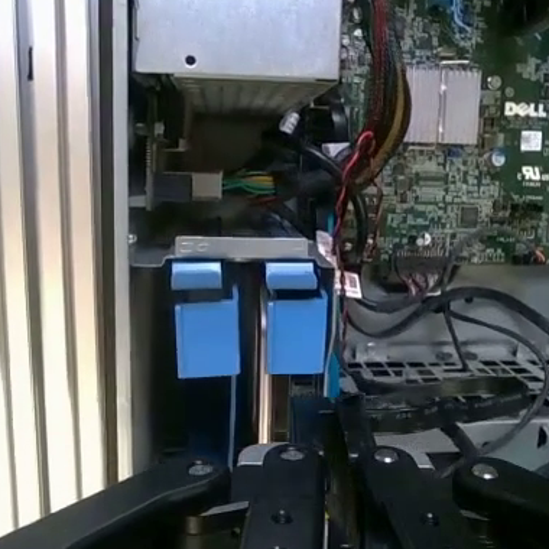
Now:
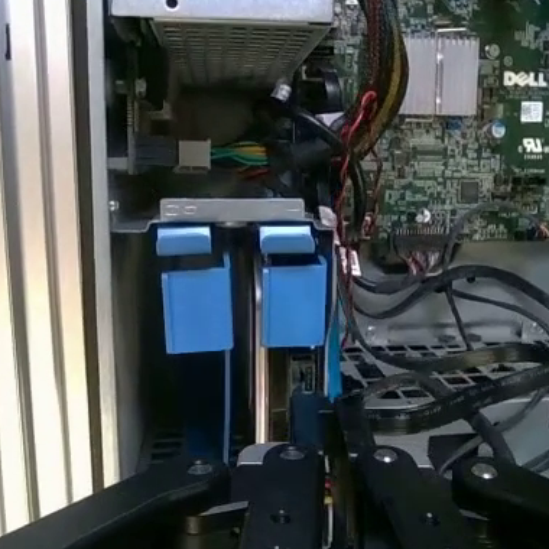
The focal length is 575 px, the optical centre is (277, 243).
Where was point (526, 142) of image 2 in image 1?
[525, 170]
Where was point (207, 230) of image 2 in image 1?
[218, 266]
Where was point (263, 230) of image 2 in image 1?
[269, 266]
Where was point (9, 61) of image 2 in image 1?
[31, 82]
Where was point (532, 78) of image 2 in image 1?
[532, 109]
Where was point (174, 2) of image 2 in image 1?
[192, 60]
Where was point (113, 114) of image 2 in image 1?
[134, 154]
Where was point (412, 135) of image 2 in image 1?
[415, 161]
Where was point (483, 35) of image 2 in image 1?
[485, 67]
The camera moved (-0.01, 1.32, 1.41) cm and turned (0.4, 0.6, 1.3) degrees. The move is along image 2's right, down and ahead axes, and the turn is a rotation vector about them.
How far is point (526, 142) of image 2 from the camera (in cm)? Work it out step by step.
In image 1: (525, 170)
Lens distortion: small
Corrected for the turn = (525, 170) rotated by (-0.4, -0.6, -1.3) degrees = (516, 169)
Disparity in y = 169 - 142 = 27 px
Pixels from centre = 169 - 243 = -74 px
Depth = (focal length * move down - pixels from centre * move ahead) / disparity = (575 * 1.32 - (-74) * 1.41) / 27 = (759 - (-104.34)) / 27 = 863.34 / 27 = 32.0 cm
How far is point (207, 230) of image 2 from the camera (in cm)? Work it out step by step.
In image 1: (218, 266)
Lens distortion: small
Corrected for the turn = (218, 266) rotated by (-0.4, -0.6, -1.3) degrees = (212, 271)
Disparity in y = 271 - 230 = 41 px
Pixels from centre = 271 - 243 = 28 px
Depth = (focal length * move down - pixels from centre * move ahead) / disparity = (575 * 1.32 - 28 * 1.41) / 41 = (759 - 39.48) / 41 = 719.52 / 41 = 17.5 cm
